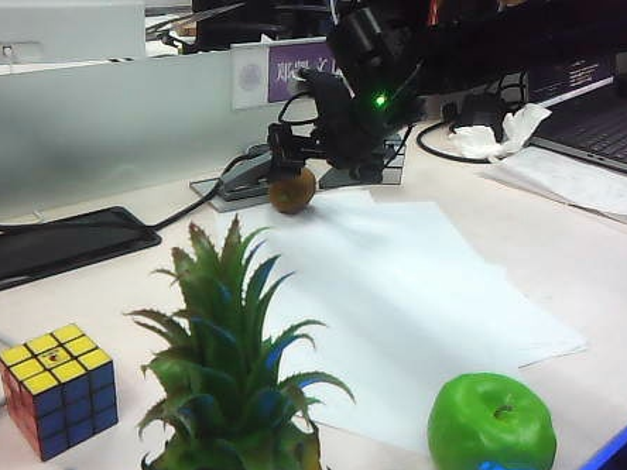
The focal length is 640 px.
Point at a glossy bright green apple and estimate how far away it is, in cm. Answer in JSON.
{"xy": [492, 438], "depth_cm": 39.5}
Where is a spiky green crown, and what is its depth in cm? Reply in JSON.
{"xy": [230, 450], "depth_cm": 26.4}
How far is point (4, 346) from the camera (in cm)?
54.1
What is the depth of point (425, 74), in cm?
56.8
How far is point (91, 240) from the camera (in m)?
0.696
